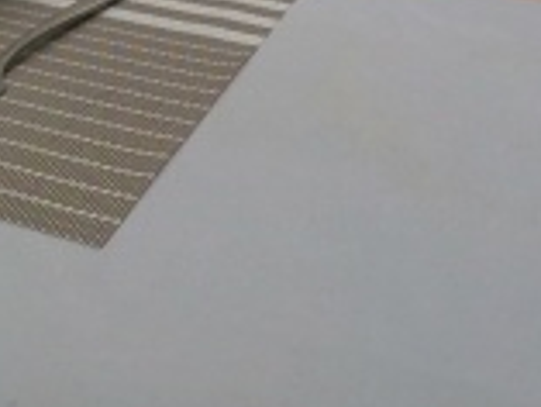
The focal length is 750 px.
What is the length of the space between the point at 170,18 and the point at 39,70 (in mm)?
79

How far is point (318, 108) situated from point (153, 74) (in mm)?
66

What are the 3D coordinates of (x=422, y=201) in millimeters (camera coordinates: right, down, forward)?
(46, 0, 243)

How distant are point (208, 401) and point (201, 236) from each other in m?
0.061

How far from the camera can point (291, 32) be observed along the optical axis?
0.344m

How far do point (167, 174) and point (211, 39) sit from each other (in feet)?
0.363

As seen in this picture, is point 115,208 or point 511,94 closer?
point 115,208

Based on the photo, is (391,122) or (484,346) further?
(391,122)

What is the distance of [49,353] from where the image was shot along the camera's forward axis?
169 millimetres

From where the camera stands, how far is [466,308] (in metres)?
0.202

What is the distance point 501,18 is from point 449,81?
0.282 ft

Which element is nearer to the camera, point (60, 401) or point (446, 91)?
point (60, 401)

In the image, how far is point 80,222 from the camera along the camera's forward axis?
21.2cm

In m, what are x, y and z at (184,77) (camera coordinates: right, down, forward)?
(-0.035, -0.049, 0.296)

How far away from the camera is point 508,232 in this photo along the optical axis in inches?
9.21

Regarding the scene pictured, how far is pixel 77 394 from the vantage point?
0.160 meters

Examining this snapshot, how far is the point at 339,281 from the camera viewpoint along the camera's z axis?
8.10 inches

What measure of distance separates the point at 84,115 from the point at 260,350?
0.124 metres

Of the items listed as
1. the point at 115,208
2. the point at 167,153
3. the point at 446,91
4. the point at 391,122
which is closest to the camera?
the point at 115,208

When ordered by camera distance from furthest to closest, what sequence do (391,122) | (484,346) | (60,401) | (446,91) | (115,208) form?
(446,91), (391,122), (115,208), (484,346), (60,401)

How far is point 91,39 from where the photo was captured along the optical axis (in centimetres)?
31.7

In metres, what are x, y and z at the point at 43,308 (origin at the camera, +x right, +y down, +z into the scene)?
(-0.057, 0.026, 0.181)

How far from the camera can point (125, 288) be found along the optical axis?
192mm
